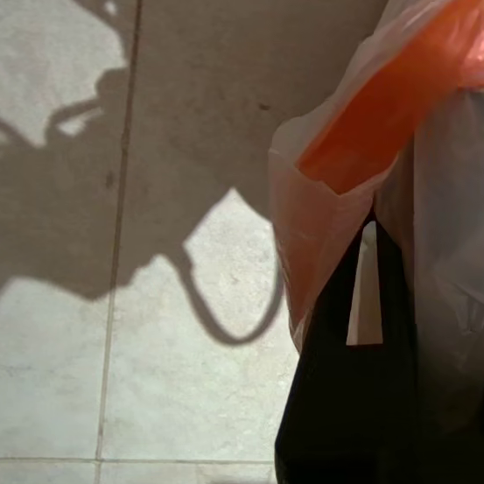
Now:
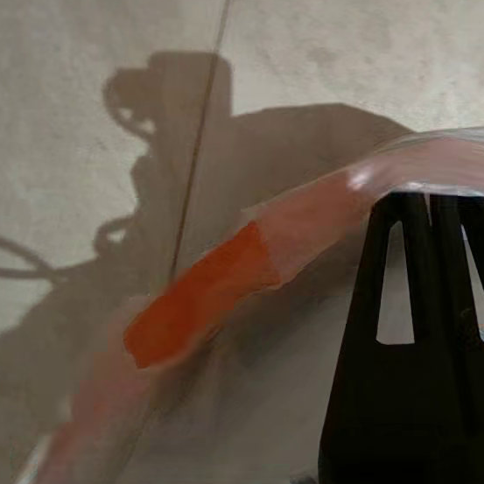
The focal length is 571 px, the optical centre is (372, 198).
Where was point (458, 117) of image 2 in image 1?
out of view
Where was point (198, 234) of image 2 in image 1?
out of view
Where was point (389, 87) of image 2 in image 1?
out of view
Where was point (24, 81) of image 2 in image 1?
out of view
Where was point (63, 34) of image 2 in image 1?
out of view
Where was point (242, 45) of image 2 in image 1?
out of view
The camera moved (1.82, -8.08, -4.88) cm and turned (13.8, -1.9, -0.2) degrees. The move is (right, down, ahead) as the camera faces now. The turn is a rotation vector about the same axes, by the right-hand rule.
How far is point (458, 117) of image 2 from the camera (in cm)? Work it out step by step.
In image 1: out of view, so can't triangulate
Depth by eye ≈ 43.6 cm
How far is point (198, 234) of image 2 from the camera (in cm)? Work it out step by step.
In image 1: out of view, so can't triangulate
Depth by eye ≈ 39.7 cm
